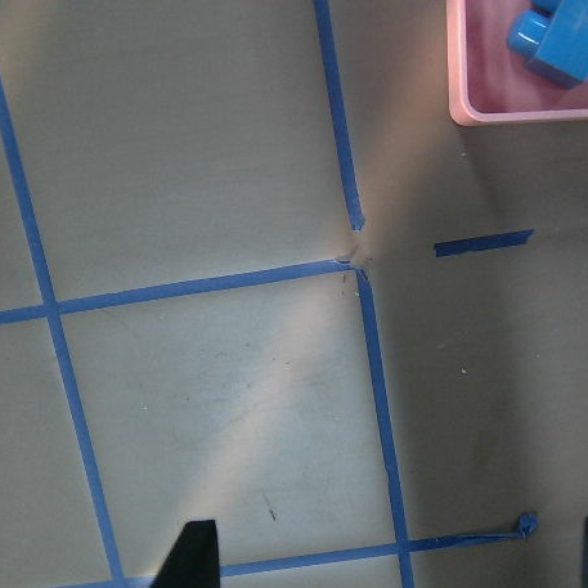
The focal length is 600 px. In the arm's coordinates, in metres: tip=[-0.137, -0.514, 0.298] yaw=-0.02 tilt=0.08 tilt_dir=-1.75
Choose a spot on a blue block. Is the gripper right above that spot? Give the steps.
Blue block: at (561, 37)
Where the gripper would land: (378, 314)
Offset right in the image ≈ 0.120 m
Offset up in the image ≈ 0.190 m
Image right, in the arm's axes = (cos(yaw), sin(yaw)) = (cos(-0.02), sin(-0.02)) = (1.000, -0.020)
Image up, in the arm's axes = (-sin(yaw), cos(yaw)) = (0.020, 1.000)
Move = offset right × image right + offset up × image up = 0.120 × (1.000, -0.020) + 0.190 × (0.020, 1.000) = (0.124, 0.188) m
Goal = tip + move = (-0.137, -0.514) + (0.124, 0.188) = (-0.013, -0.326) m
Distance to move = √(0.124² + 0.188²) = 0.225 m
Lined up (within 0.02 m)? 0.225 ≥ 0.02, so no
